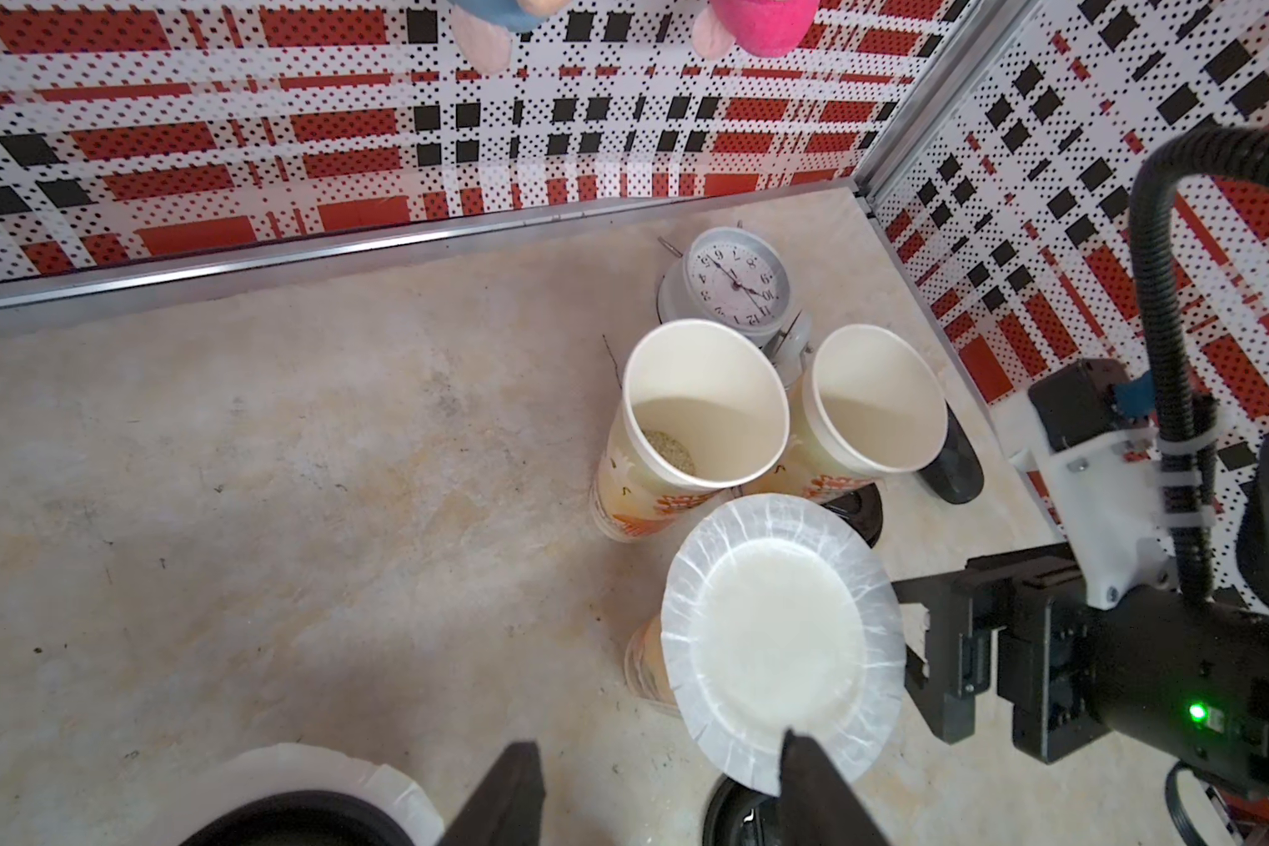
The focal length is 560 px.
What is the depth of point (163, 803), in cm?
29.4
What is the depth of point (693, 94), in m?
0.51
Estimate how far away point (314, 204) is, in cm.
44.4
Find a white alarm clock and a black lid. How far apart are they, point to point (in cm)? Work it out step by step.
White alarm clock: at (724, 283), depth: about 48.6 cm
Black lid: at (741, 843), depth: about 35.7 cm
Difference across the image: about 36.7 cm
Depth difference = 48.6 - 35.7 = 12.9 cm
Distance = sqrt(difference across the image^2 + depth difference^2) = sqrt(36.7^2 + 12.9^2) = 38.9 cm
